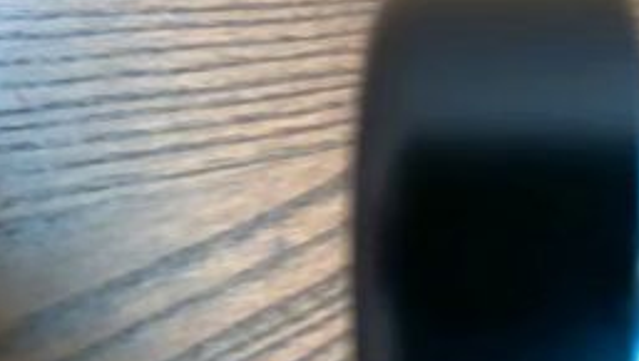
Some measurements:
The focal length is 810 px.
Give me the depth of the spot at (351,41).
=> 22.6 cm or so.
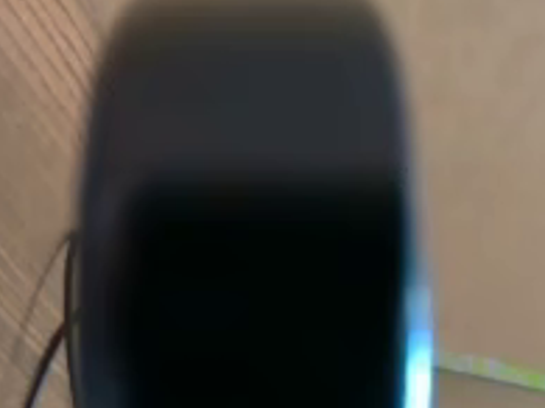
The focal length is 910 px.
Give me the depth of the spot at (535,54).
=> 42.5 cm or so.
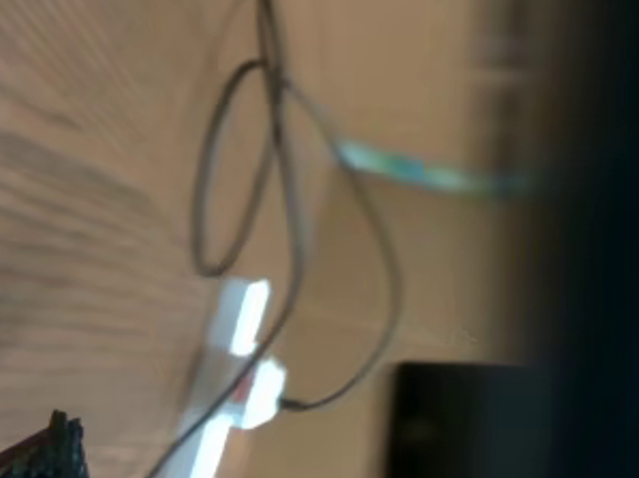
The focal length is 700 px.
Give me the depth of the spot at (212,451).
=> 53.6 cm or so.
